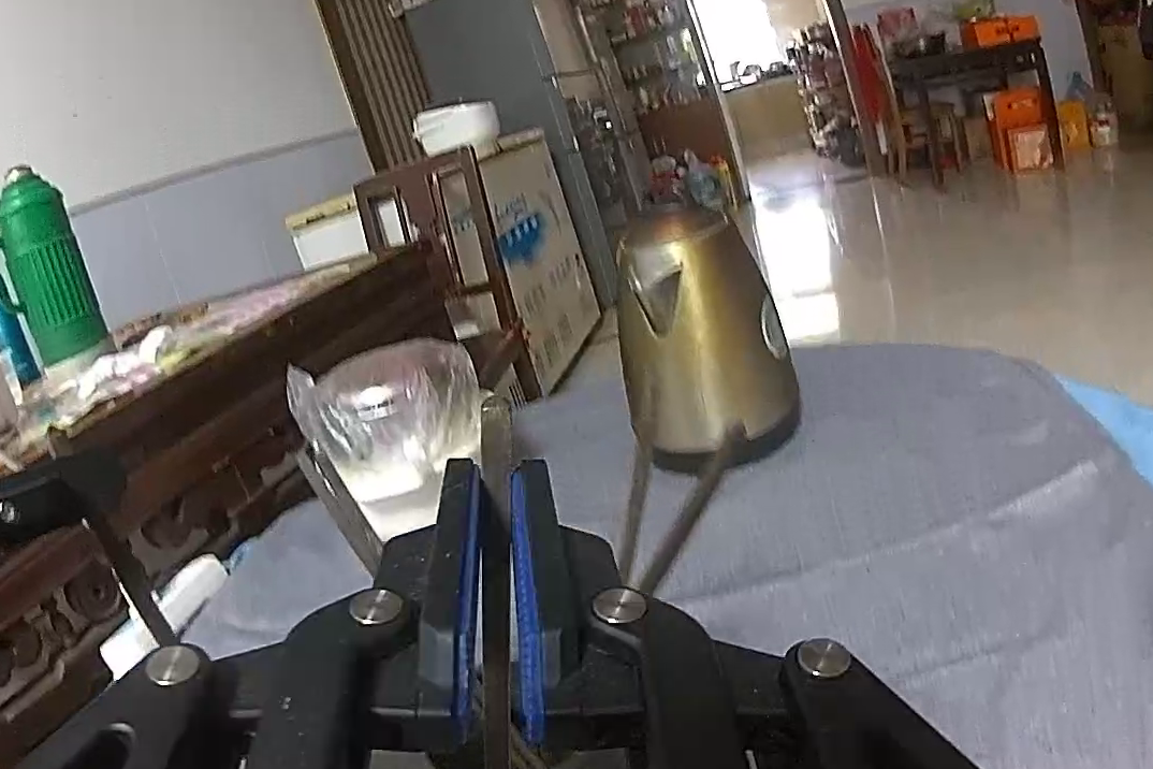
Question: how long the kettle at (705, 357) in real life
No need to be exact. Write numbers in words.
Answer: Twenty centimetres.

